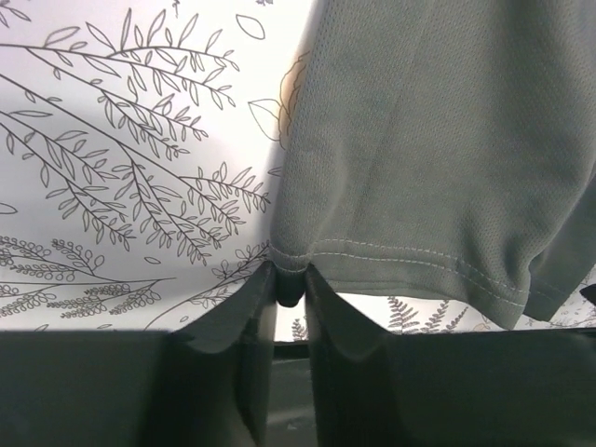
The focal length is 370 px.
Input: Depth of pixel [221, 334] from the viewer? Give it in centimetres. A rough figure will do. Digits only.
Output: 8
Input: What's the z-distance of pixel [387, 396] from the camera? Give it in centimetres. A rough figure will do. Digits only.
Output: 3
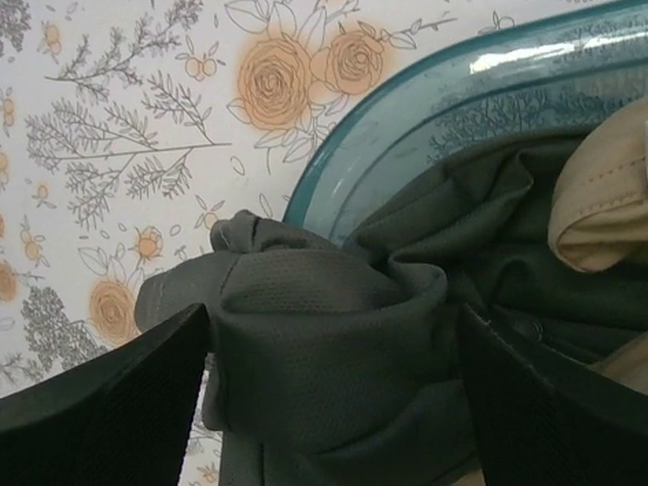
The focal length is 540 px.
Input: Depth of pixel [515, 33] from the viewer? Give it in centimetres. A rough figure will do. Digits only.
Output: 12
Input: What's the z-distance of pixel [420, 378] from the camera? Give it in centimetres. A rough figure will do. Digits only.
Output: 14
